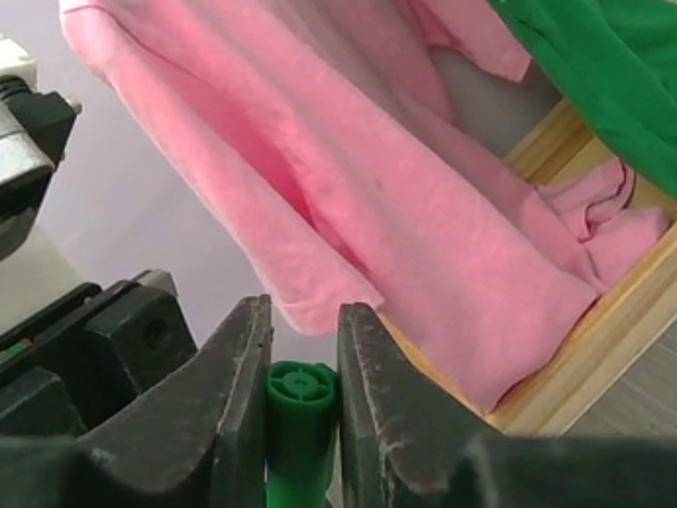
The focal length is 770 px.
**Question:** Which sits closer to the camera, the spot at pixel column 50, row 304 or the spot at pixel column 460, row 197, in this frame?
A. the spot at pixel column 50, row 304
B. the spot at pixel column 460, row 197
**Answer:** A

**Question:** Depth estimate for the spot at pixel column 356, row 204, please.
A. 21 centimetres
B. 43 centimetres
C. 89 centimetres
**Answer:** B

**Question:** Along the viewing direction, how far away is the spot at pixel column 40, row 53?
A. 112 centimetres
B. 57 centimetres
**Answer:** B

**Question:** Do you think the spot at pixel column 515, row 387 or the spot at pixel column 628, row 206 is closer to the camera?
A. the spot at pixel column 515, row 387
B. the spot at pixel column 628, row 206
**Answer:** A

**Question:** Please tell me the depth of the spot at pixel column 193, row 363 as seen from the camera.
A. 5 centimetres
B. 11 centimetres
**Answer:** B

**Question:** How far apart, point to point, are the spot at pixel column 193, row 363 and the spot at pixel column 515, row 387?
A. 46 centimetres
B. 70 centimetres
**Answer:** A

